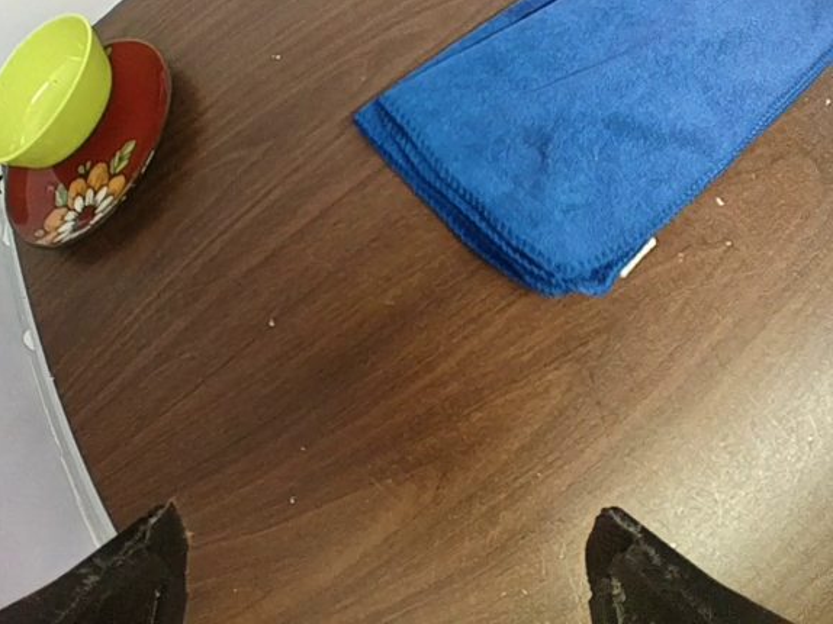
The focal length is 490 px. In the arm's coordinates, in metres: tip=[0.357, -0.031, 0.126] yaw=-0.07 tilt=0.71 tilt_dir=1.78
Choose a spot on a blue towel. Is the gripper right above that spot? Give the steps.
Blue towel: at (563, 129)
Going straight down, the gripper lands at: (446, 475)
Offset right in the image ~ 0.063 m
Offset up in the image ~ 0.158 m
Image right, in the arm's axes = (cos(yaw), sin(yaw)) = (cos(-0.07), sin(-0.07)) = (0.998, -0.070)
Image up, in the arm's axes = (-sin(yaw), cos(yaw)) = (0.070, 0.998)
Move = offset right * image right + offset up * image up = 0.063 * (0.998, -0.070) + 0.158 * (0.070, 0.998) = (0.074, 0.153) m
Target = tip + move = (0.357, -0.031) + (0.074, 0.153) = (0.431, 0.122) m
Length of the move = sqrt(0.074**2 + 0.153**2) = 0.170 m
Lined up (within 0.02 m)? 0.170 >= 0.02, so no
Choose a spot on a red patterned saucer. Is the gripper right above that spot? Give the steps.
Red patterned saucer: at (60, 202)
Going straight down, the gripper lands at: (446, 475)
Offset right in the image ~ -0.248 m
Offset up in the image ~ 0.152 m
Image right, in the arm's axes = (cos(yaw), sin(yaw)) = (cos(-0.07), sin(-0.07)) = (0.998, -0.070)
Image up, in the arm's axes = (-sin(yaw), cos(yaw)) = (0.070, 0.998)
Move = offset right * image right + offset up * image up = -0.248 * (0.998, -0.070) + 0.152 * (0.070, 0.998) = (-0.237, 0.169) m
Target = tip + move = (0.357, -0.031) + (-0.237, 0.169) = (0.120, 0.138) m
Length of the move = sqrt((-0.237)**2 + 0.169**2) = 0.291 m
Lined up (within 0.02 m)? 0.291 >= 0.02, so no
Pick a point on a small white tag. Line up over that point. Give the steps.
Small white tag: at (647, 247)
Going straight down, the gripper lands at: (446, 475)
Offset right in the image ~ 0.096 m
Offset up in the image ~ 0.098 m
Image right, in the arm's axes = (cos(yaw), sin(yaw)) = (cos(-0.07), sin(-0.07)) = (0.998, -0.070)
Image up, in the arm's axes = (-sin(yaw), cos(yaw)) = (0.070, 0.998)
Move = offset right * image right + offset up * image up = 0.096 * (0.998, -0.070) + 0.098 * (0.070, 0.998) = (0.103, 0.091) m
Target = tip + move = (0.357, -0.031) + (0.103, 0.091) = (0.460, 0.060) m
Length of the move = sqrt(0.103**2 + 0.091**2) = 0.137 m
Lined up already (within 0.02 m)? 0.137 >= 0.02, so no
